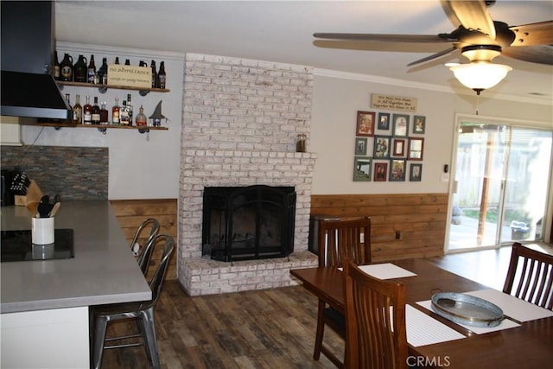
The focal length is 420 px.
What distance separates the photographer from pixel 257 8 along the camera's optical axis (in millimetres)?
2670

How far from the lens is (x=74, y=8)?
112 inches

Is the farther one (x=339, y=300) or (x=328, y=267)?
(x=328, y=267)

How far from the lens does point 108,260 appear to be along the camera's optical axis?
2.21 m

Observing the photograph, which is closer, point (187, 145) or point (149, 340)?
point (149, 340)

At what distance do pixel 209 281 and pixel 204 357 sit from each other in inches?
47.4

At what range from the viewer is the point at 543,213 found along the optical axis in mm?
7098

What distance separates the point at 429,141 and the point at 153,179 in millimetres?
3623

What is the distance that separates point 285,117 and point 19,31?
2.77 m

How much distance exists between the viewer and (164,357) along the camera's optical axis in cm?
288

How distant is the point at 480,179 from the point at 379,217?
2020mm

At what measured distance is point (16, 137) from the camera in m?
3.31

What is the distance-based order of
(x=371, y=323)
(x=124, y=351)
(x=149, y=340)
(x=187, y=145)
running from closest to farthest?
(x=371, y=323)
(x=149, y=340)
(x=124, y=351)
(x=187, y=145)

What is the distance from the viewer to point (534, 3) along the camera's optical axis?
2346 millimetres

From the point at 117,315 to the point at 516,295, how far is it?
7.54 feet

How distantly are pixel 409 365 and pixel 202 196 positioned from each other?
9.27 ft

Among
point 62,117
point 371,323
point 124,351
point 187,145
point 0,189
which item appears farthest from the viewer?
point 187,145

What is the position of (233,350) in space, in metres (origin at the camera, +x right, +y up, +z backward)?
(-0.31, -1.19, -3.03)

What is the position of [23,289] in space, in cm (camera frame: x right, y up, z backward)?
(-105, -43, -175)

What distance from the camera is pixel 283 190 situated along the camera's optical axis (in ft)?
14.9

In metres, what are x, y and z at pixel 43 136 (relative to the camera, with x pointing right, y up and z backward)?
(-2.11, 0.44, -3.83)

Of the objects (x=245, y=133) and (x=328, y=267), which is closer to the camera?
(x=328, y=267)

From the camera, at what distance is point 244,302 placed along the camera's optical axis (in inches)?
155
